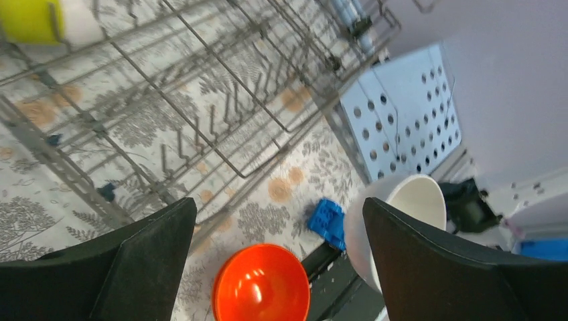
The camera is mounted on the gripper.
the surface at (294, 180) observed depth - 477 mm.
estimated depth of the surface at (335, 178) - 522 mm.
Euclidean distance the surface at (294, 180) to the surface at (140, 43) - 310 mm.
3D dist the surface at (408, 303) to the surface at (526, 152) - 802 mm.
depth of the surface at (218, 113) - 446 mm.
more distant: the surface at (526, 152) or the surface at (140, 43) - The surface at (526, 152).
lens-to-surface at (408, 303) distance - 98 mm.
